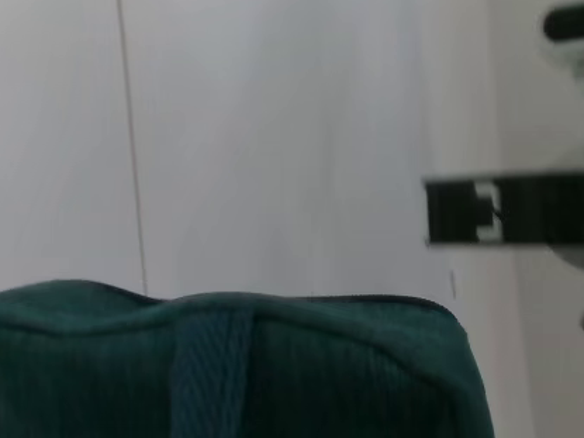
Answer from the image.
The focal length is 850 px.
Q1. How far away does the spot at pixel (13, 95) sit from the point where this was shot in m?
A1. about 0.59 meters

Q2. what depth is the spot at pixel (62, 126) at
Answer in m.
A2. about 0.63 meters

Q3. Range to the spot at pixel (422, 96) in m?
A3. about 1.29 meters

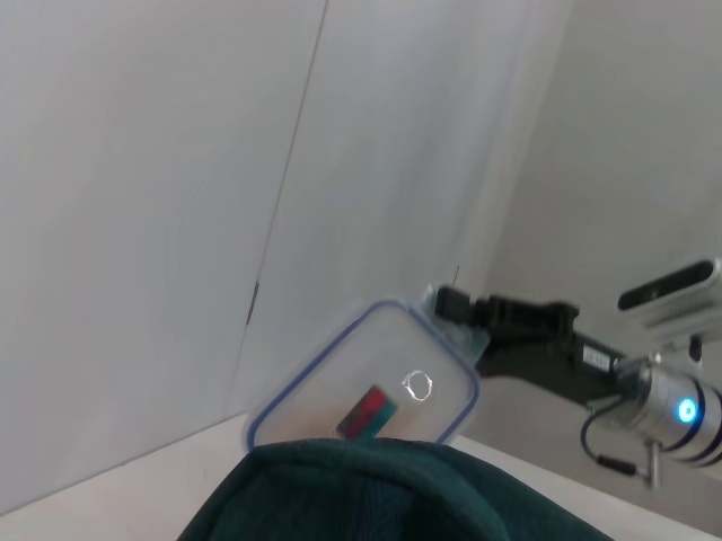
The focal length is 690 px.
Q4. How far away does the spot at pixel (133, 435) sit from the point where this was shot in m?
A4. about 0.54 meters

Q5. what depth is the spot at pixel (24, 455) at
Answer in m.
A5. about 0.44 meters

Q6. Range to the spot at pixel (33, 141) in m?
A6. about 0.37 meters

